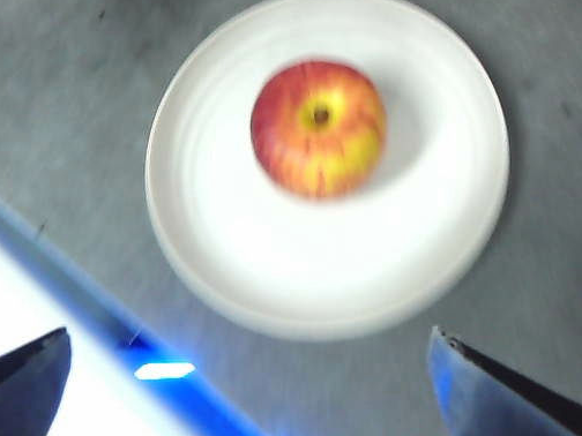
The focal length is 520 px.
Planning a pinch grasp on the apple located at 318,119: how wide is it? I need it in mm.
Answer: About 64 millimeters.
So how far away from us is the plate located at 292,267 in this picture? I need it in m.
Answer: About 0.304 meters.
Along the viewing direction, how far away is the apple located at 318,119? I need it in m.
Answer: About 0.249 meters.
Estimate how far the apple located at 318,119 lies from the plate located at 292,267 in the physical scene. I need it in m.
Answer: About 0.092 meters.
